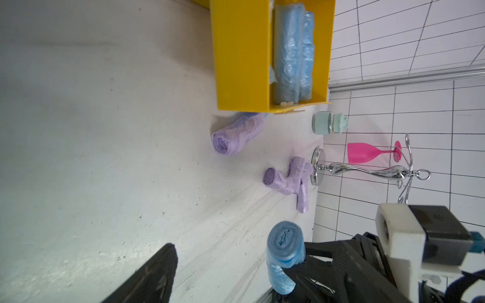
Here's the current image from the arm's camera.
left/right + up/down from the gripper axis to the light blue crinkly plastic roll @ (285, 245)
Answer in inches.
Move the gripper 1.4 inches right and 2.6 inches down.
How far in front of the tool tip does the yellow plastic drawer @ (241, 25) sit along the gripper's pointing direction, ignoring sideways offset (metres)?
Estimated 0.091 metres.
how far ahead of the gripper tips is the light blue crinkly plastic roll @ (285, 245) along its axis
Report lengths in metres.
It's 0.050 metres.
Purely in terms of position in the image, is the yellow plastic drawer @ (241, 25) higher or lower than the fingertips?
The yellow plastic drawer @ (241, 25) is higher in the image.
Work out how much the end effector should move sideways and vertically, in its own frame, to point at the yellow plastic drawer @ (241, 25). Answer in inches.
In the tool frame, pointing the fingers straight at the yellow plastic drawer @ (241, 25) calls for a shift of 0.3 inches left and 4.3 inches up.
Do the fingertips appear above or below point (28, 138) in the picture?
In the picture, the fingertips are below point (28, 138).
